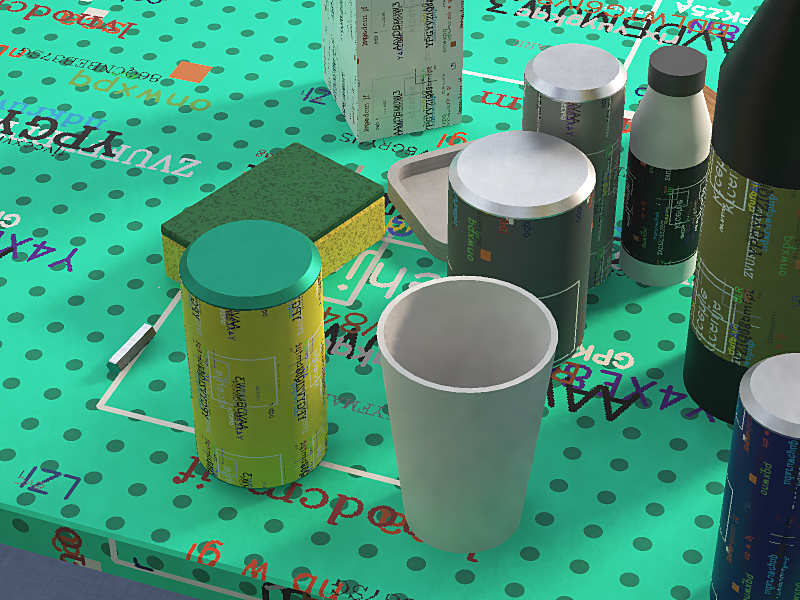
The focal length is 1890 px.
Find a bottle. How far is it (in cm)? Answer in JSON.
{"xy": [666, 170], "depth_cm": 100.1}
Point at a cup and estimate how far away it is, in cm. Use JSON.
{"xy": [465, 429], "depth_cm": 83.2}
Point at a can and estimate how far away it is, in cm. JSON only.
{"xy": [256, 352], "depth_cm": 86.8}
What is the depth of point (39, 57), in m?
1.24
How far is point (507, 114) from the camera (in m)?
1.19
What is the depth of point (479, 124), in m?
1.18
